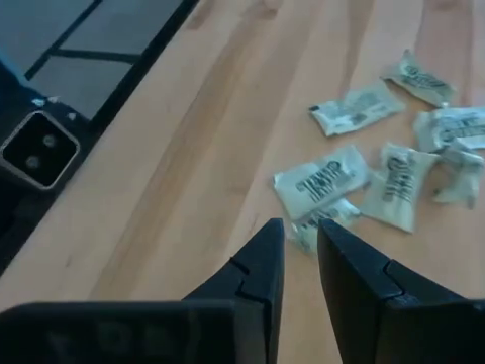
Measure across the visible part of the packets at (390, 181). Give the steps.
Actual size ≈ 3.0 cm
Edge pixels: (372, 175), (419, 192)
Size in pixels = √((419 − 372)² + (192 − 175)²) = 50 px
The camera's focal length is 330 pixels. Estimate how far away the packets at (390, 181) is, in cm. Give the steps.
Depth = focal length × actual size / size in pixels = 330 × 3.0 / 50 = 19.8 cm
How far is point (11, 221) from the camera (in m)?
0.234
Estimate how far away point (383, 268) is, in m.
0.072
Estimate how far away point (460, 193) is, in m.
0.186
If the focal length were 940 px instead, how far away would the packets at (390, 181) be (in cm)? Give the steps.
Depth = focal length × actual size / size in pixels = 940 × 3.0 / 50 = 56.4 cm
